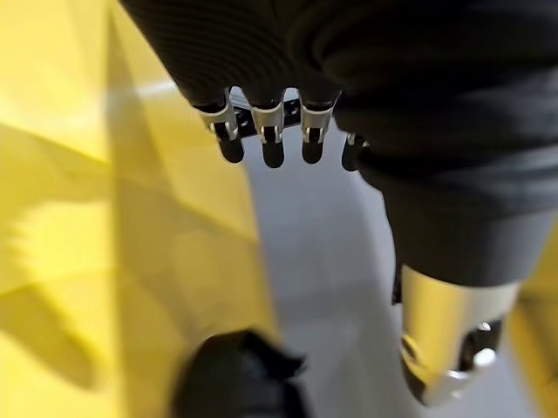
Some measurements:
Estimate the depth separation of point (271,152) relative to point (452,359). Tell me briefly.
Looks like 0.111 m.

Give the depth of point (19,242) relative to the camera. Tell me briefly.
Somewhere near 0.098 m.

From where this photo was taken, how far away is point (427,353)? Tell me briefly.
0.076 m or so.

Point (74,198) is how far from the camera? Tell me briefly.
Point (74,198) sits about 0.123 m away.

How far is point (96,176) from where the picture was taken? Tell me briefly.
0.137 m or so.

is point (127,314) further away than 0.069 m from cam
Yes

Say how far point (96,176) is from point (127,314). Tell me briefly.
Around 0.071 m, point to point.

